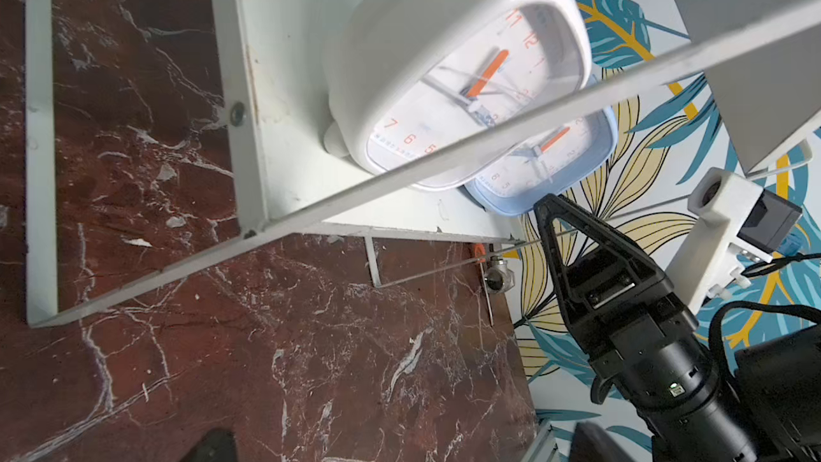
**Question:** Please report the distance between the fingertips and the clock at pixel (465, 30). Answer in inches. Just the number.
**Answer:** 4.0

